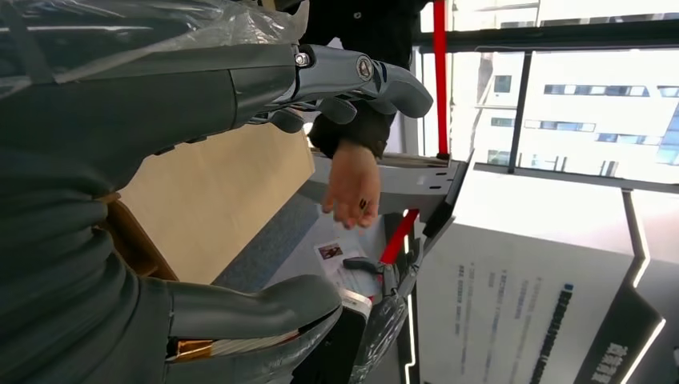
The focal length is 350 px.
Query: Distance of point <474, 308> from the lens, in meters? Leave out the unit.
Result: 3.02
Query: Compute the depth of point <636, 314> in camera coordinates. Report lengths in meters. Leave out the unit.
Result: 2.37
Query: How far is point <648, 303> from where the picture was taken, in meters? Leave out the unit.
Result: 2.26
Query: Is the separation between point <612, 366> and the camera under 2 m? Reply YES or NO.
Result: NO.
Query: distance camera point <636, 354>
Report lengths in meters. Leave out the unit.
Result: 2.54
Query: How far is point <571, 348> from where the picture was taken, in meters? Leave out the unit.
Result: 2.81
